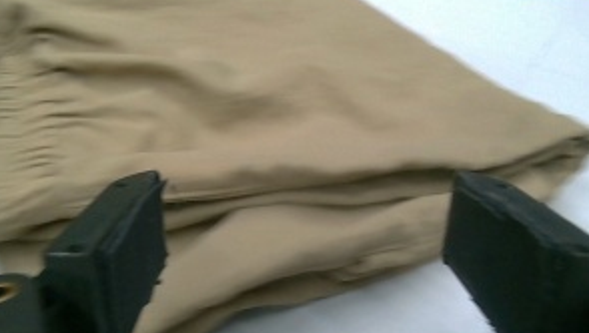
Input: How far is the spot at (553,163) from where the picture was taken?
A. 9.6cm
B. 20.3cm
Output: B. 20.3cm
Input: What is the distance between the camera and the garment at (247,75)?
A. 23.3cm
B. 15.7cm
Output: A. 23.3cm
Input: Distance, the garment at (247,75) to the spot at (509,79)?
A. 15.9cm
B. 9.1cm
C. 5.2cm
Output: A. 15.9cm
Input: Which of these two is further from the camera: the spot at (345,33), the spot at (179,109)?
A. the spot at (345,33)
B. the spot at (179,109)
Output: A. the spot at (345,33)
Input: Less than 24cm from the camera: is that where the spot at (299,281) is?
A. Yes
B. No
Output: A. Yes
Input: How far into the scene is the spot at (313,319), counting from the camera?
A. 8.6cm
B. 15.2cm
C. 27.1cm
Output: B. 15.2cm
